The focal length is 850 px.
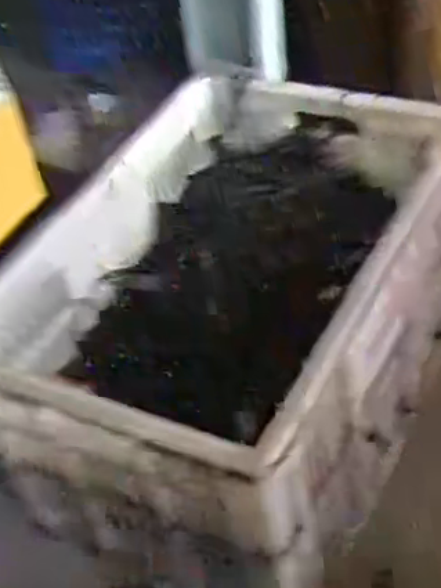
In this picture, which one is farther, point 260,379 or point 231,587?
point 260,379

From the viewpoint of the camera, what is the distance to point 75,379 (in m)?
0.970

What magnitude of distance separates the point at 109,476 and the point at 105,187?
319 mm

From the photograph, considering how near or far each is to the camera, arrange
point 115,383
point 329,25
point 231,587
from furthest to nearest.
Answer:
1. point 329,25
2. point 115,383
3. point 231,587

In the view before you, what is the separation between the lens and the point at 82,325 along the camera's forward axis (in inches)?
37.51

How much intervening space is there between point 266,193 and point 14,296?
0.997 feet

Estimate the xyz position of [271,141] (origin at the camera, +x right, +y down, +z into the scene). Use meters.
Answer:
(0.063, -0.184, 1.039)

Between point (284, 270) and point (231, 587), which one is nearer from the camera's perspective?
point (231, 587)

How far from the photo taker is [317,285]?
38.23 inches

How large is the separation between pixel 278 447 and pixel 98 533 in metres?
0.395

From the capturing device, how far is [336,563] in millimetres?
880

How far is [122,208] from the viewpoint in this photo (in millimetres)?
937

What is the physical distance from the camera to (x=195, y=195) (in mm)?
978

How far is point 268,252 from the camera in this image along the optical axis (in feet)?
3.216

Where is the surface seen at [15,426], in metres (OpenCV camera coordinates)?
(-0.193, 0.126, 0.813)

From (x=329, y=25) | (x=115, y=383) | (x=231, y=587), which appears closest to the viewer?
(x=231, y=587)

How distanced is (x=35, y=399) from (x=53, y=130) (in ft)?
1.651

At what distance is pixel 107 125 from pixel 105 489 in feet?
1.663

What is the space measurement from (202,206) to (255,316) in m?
0.139

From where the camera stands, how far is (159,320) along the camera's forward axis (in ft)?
3.191

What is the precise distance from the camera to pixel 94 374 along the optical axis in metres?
0.973

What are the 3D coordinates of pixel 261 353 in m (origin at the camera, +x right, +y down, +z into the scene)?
(0.049, 0.071, 1.006)
